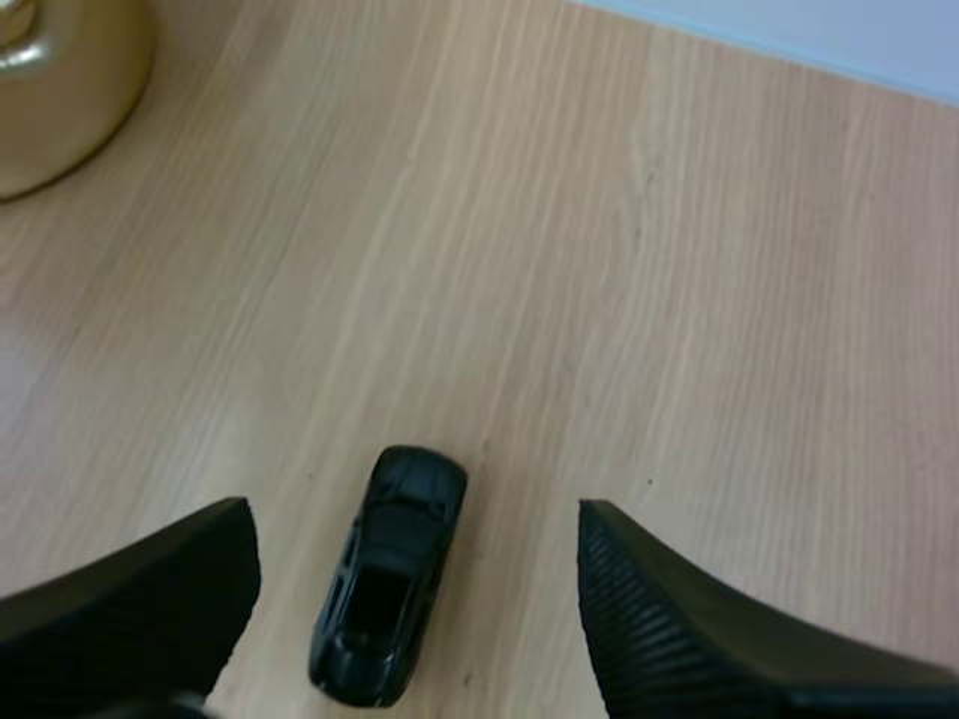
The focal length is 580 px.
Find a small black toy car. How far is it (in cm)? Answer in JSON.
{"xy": [367, 635], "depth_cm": 14.6}
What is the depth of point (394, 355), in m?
0.19
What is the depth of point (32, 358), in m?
0.18
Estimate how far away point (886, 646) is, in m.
0.18
